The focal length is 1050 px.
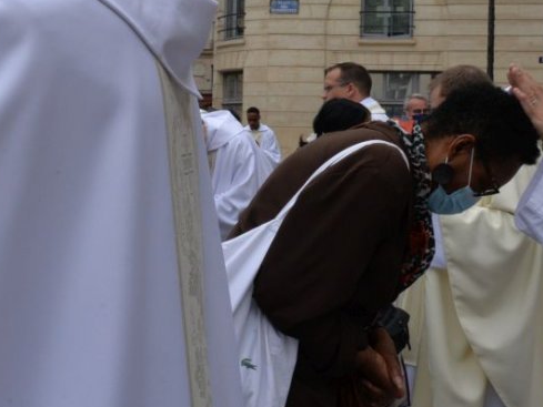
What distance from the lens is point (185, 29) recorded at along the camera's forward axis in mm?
1565

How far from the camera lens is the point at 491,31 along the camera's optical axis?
14333 mm

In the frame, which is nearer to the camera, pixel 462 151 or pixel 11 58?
pixel 11 58

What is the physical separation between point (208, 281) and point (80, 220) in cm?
36

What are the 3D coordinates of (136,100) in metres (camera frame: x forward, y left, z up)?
(1.45, 0.19, 0.14)

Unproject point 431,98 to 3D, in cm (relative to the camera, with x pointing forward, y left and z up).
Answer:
(458, -68, 45)

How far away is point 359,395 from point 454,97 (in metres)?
0.94

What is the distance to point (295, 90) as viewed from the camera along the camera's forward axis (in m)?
23.6

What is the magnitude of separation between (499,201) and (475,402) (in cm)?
91

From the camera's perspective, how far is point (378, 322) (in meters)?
3.44

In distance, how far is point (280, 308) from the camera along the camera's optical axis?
289cm

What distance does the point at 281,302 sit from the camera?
9.47 ft

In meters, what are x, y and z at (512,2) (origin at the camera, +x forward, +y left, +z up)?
(23.39, -5.24, 4.40)

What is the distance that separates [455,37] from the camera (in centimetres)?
2350

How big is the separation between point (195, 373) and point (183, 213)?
0.80 feet

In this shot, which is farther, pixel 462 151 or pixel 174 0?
pixel 462 151

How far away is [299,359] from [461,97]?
94 centimetres

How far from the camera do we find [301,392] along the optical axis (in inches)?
119

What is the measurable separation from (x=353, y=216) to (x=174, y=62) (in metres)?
1.36

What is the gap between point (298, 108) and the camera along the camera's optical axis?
23.6 meters
